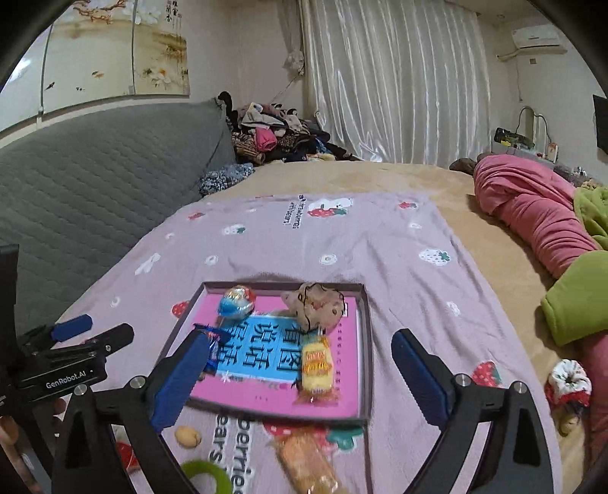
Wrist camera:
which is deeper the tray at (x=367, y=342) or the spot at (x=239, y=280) the spot at (x=239, y=280)
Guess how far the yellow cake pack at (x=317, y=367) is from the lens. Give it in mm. 268 mm
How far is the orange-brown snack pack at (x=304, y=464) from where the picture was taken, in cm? 16.8 cm
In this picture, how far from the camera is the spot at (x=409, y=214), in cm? 63.1 cm
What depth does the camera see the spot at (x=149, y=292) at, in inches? 17.9 in
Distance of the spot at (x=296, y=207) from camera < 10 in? no
